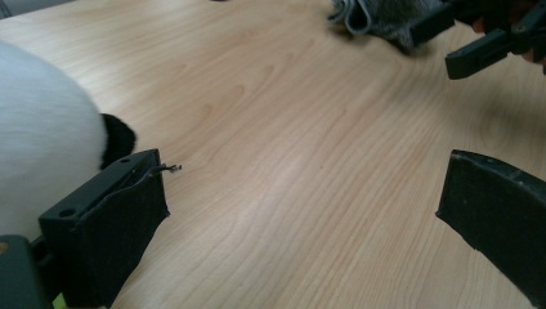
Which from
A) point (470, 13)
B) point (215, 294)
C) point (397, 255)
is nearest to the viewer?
point (215, 294)

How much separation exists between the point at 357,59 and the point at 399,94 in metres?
0.070

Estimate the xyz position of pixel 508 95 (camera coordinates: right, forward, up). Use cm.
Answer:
(28.0, 33.1, 7.0)

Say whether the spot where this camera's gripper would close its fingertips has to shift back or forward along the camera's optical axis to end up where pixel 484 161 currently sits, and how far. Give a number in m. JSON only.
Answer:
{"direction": "back", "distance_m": 0.040}

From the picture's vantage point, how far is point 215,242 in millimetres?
177

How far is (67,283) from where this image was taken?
0.060 m

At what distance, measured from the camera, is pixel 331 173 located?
0.224 metres

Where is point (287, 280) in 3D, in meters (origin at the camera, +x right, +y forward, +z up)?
(0.009, 0.168, -0.076)

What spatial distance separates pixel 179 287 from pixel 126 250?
0.338ft

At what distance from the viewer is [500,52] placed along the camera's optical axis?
0.210 metres

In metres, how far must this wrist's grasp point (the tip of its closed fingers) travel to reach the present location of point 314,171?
0.114

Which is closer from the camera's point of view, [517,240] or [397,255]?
[517,240]

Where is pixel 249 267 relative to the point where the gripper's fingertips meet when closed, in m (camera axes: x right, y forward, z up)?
(-0.024, 0.058, -0.067)

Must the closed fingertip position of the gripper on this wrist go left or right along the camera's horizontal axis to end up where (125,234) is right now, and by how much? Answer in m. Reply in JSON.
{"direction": "left", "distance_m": 0.047}

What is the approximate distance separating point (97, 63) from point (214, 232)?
211mm

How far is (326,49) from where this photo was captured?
13.45 inches

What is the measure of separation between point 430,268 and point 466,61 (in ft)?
0.515

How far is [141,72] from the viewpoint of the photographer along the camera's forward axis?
0.269m

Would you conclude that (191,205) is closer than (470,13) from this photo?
Yes

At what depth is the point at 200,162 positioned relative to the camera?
213 millimetres

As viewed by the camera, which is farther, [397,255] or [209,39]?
[209,39]

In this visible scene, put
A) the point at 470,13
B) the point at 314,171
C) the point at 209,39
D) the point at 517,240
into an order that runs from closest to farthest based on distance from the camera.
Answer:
the point at 517,240
the point at 314,171
the point at 470,13
the point at 209,39

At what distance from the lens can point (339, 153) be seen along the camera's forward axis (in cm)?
23.7

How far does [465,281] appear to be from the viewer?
0.598 ft

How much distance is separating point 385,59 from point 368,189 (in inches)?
8.03

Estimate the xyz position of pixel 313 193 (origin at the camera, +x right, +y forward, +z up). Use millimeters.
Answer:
(30, 209, -29)

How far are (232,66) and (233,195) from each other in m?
0.156
